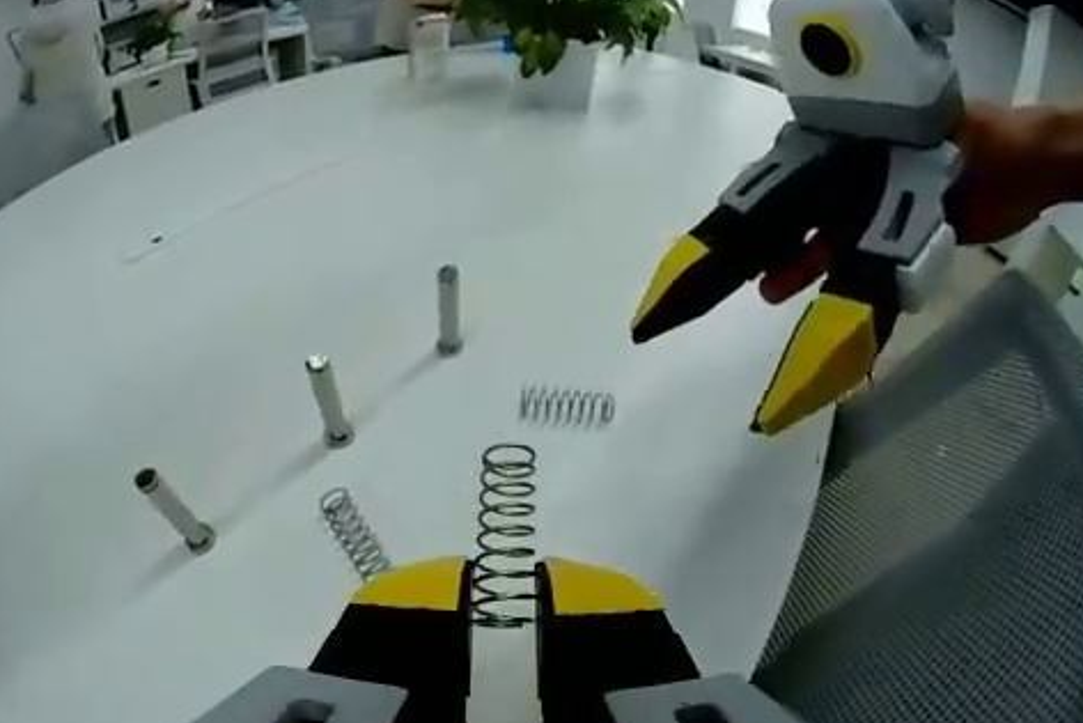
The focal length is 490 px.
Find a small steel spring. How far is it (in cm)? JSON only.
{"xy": [549, 407], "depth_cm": 27.4}
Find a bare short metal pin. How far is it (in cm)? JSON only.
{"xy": [320, 368], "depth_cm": 20.8}
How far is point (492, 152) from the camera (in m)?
0.576
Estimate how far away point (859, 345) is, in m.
0.115
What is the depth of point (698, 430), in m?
0.266
